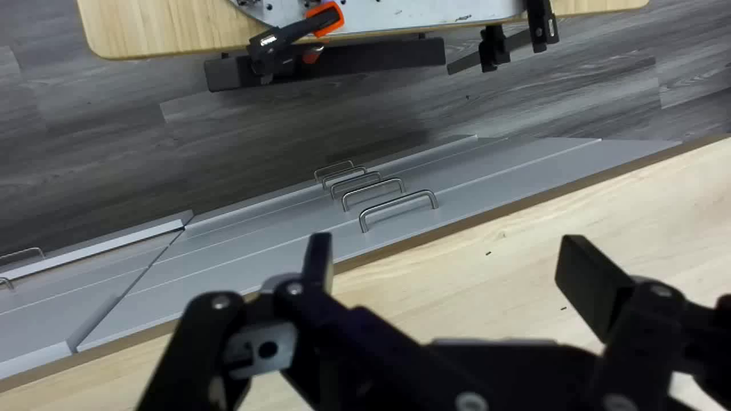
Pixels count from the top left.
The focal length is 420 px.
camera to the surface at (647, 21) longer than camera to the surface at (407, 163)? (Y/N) Y.
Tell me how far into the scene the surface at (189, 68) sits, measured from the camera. 115.8 centimetres.
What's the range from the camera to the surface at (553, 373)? 8.8 centimetres.
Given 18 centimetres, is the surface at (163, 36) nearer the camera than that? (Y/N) N.
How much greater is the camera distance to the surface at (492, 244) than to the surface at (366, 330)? 37.2 centimetres.
